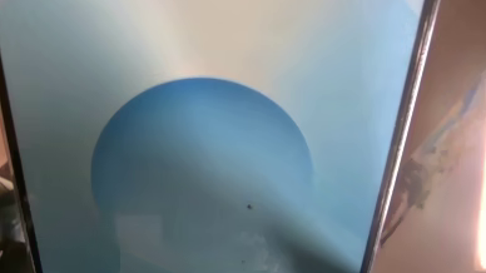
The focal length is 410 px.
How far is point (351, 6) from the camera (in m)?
0.064
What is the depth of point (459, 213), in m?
2.722
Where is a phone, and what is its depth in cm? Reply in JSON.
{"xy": [207, 53], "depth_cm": 6.7}
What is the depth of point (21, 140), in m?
0.075
